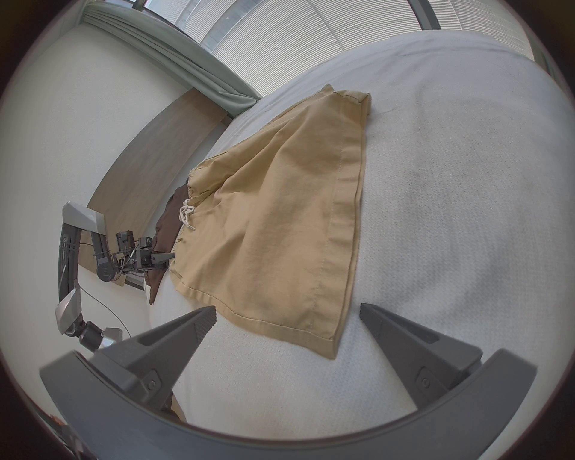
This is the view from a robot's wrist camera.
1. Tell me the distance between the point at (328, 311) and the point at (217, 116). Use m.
approximately 1.501 meters
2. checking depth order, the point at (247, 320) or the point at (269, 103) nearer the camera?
the point at (247, 320)
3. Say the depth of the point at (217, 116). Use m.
approximately 1.039 meters
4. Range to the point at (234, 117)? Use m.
approximately 1.129 meters
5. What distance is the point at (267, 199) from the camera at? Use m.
approximately 0.152 meters
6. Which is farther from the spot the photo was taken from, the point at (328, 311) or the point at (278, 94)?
the point at (278, 94)
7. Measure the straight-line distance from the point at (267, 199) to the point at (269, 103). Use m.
approximately 0.747 meters
